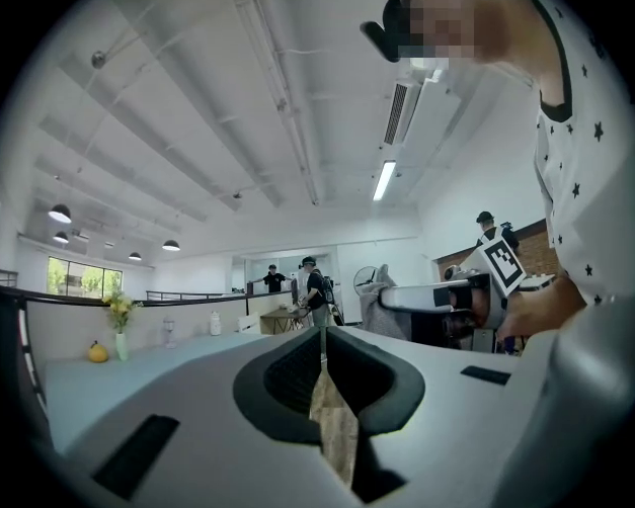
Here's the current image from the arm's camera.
**Question:** Ranking pixel (208,283) and pixel (227,301) by distance from the camera, which comes out farther?
[A] pixel (227,301)
[B] pixel (208,283)
**Answer:** B

**Question:** Pixel (341,110) and pixel (306,251): how much farther off is the second one?
[A] 3.1 metres
[B] 2.2 metres
**Answer:** A

**Question:** From this vantage point, how far off is pixel (218,333)?
[A] 3.0 metres
[B] 1.7 metres
[C] 1.0 metres
**Answer:** C

**Question:** Please identify which of pixel (447,170) and pixel (305,138) is nearest the camera.
[A] pixel (305,138)
[B] pixel (447,170)
**Answer:** A

**Question:** Please determine how far apart pixel (208,283) and pixel (306,251) are.
[A] 1.9 metres
[B] 3.5 metres
**Answer:** B

